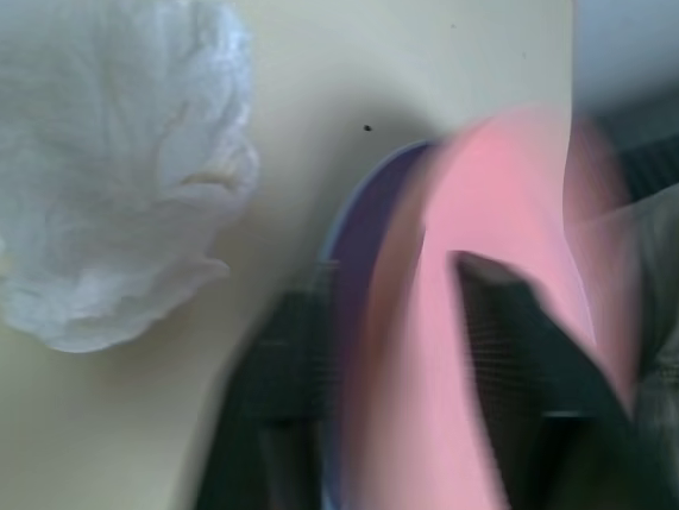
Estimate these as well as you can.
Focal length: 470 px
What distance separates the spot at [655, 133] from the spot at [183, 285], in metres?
1.096

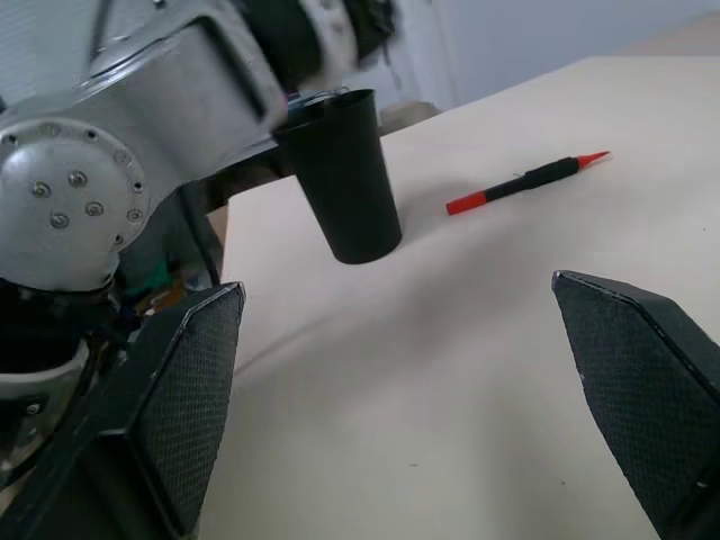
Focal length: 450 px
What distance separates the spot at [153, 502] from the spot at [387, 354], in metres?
0.194

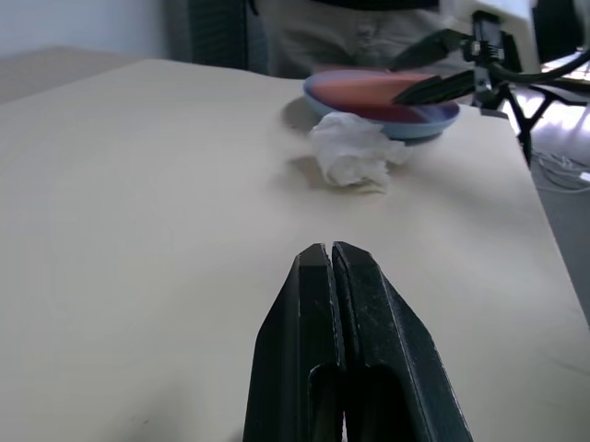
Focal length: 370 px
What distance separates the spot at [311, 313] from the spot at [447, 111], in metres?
0.416

